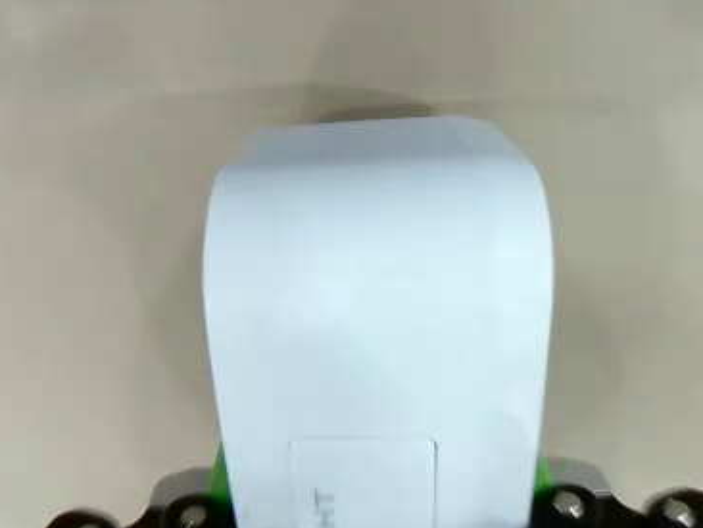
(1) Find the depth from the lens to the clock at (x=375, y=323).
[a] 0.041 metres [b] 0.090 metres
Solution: b
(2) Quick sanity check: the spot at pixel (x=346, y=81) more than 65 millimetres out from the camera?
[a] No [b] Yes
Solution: b
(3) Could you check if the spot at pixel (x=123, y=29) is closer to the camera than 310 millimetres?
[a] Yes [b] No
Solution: a
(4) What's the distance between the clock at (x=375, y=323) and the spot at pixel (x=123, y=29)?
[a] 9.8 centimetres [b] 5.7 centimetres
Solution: a
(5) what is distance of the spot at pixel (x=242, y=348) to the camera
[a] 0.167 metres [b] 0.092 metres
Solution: b
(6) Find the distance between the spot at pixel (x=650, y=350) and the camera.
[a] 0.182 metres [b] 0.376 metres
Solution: a
